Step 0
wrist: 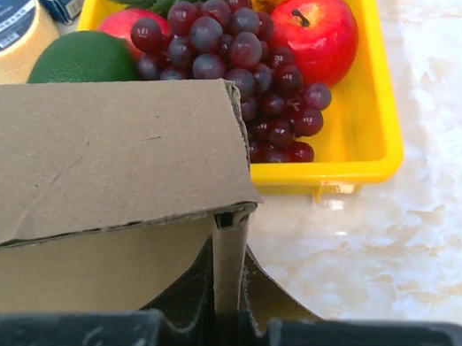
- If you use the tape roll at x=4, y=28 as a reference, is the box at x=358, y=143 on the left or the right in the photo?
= right
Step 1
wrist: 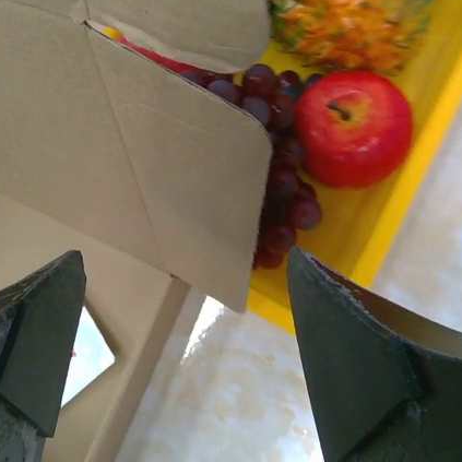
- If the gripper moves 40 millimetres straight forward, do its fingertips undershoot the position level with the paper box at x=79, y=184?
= yes
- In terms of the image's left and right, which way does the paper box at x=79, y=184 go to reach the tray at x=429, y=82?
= right
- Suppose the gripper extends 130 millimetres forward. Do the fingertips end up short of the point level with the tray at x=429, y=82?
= yes
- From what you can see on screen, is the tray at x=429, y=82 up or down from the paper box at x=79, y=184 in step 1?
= up
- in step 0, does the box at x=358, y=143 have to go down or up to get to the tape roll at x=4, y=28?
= up
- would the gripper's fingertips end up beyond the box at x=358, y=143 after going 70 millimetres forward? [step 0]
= no
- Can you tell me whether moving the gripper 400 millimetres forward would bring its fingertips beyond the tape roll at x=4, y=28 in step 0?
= yes
